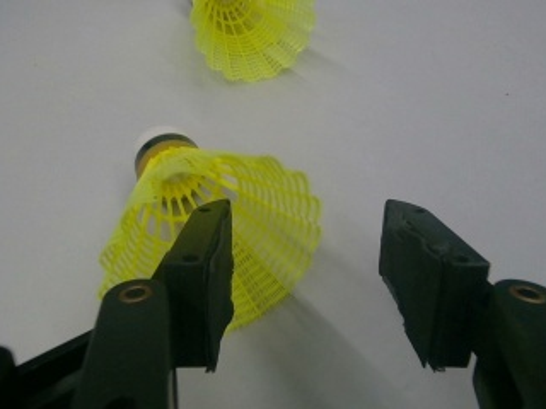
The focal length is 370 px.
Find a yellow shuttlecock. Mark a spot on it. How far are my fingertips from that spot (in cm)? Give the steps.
Where the fingertips would meet: pixel (305, 226), depth ~ 11.2 cm
Yellow shuttlecock: pixel (253, 31), depth ~ 21.7 cm
Forward = object depth - fingertip depth = 21.7 - 11.2 = 10.5 cm
Right of the fingertips ~ -2.2 cm
Down from the fingertips ~ -10.8 cm
Total distance = sqrt(forward**2 + right**2 + down**2) = sqrt(10.5**2 + (-2.2)**2 + (-10.8)**2) = 15.2 cm
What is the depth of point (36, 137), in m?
0.17
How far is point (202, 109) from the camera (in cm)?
18.9
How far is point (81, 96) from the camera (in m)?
0.19
